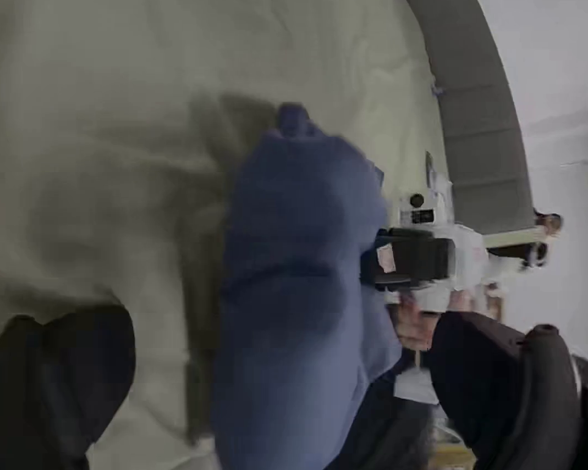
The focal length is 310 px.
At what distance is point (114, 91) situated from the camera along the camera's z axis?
9.0cm

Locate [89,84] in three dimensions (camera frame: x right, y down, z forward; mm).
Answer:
(-70, -48, 82)

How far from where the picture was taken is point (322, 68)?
23.6 cm

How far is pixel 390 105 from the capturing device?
17.51 inches

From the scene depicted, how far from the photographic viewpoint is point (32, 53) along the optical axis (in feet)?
0.203

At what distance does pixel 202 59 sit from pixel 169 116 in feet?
0.123

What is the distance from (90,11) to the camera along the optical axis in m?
0.075

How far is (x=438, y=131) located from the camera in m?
0.869

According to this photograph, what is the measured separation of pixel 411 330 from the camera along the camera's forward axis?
0.338m

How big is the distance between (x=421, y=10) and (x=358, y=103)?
0.985 m

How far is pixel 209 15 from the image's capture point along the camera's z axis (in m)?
0.126

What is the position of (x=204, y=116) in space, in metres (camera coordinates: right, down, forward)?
(-0.041, -0.052, 0.129)

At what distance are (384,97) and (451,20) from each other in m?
0.826

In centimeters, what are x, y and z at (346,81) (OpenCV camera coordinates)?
(5.5, -15.4, 28.6)

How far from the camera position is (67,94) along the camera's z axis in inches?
2.99

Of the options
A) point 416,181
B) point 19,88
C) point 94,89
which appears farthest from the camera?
point 416,181

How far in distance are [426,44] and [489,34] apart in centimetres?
24.5

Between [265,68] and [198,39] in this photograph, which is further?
[265,68]

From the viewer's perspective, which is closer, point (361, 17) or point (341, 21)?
point (341, 21)

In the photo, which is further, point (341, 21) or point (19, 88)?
point (341, 21)

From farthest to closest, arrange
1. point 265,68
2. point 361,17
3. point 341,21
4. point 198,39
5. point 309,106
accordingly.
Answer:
point 361,17 > point 341,21 > point 309,106 > point 265,68 > point 198,39

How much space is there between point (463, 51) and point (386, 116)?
767 millimetres
